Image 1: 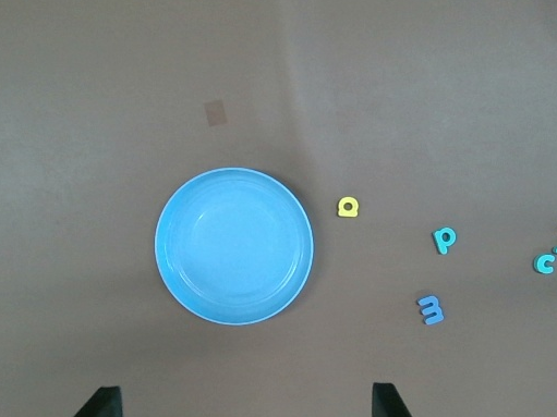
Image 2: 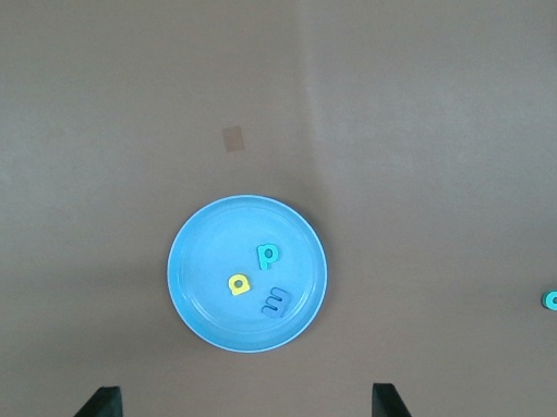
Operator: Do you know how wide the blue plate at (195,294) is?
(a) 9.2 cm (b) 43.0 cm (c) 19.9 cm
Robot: c
